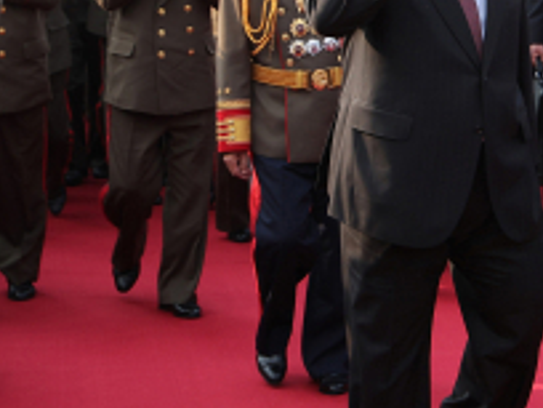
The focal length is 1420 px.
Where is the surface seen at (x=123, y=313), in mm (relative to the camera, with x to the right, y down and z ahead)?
(-686, 510, 6871)

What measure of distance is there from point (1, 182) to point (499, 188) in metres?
3.92

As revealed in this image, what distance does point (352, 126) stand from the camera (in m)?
3.91

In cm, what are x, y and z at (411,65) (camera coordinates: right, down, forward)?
(38, -37, 381)

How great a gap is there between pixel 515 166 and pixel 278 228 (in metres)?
1.69

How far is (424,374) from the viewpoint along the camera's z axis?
4.04 m

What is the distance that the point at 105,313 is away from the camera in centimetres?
689

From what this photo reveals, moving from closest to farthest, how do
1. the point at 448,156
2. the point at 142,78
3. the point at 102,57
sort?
the point at 448,156
the point at 142,78
the point at 102,57

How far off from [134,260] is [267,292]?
1685mm

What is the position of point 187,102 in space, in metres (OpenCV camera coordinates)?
(-0.40, -0.48, 6.85)

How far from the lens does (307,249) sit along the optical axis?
17.8 ft

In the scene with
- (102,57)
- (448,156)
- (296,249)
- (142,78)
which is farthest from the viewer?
(102,57)

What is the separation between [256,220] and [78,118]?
16.9ft

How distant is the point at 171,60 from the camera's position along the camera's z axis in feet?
22.5

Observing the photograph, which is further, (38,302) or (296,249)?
(38,302)

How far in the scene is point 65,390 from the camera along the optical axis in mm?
5656

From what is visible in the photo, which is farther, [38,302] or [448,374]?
[38,302]

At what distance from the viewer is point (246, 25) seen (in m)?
5.43

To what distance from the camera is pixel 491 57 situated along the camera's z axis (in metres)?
3.83

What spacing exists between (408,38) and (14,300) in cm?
384

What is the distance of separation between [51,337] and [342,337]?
156cm

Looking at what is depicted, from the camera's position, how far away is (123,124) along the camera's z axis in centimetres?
696

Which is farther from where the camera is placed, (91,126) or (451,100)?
(91,126)
